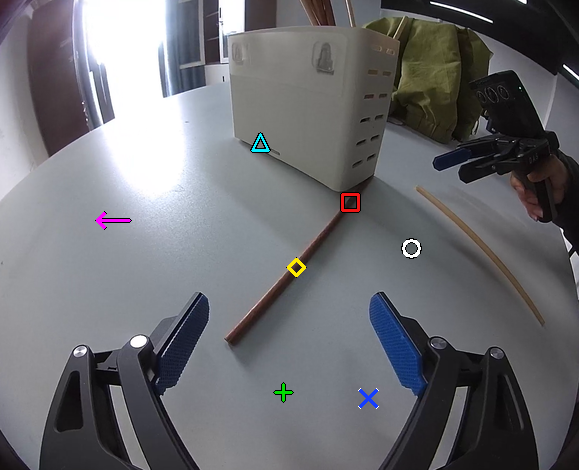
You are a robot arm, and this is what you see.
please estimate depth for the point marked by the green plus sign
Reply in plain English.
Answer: Roughly 10.7 cm.
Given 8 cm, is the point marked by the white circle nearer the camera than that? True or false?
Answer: False.
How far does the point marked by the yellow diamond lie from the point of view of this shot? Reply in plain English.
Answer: Depth: 16.7 cm.
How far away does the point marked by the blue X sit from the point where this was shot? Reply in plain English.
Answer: The camera is 10.3 cm from the point marked by the blue X.
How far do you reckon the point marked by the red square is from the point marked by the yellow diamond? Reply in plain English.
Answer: I get 10.0 cm.
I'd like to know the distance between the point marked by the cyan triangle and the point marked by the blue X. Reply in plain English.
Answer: Roughly 30.3 cm.
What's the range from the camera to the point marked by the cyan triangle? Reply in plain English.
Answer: The depth is 29.5 cm.
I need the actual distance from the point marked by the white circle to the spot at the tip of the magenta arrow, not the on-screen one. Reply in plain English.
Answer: roughly 32.7 cm
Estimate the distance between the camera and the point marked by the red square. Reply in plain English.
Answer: 22.7 cm.
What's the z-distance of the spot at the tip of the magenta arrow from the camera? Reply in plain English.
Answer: I'd say 19.6 cm.
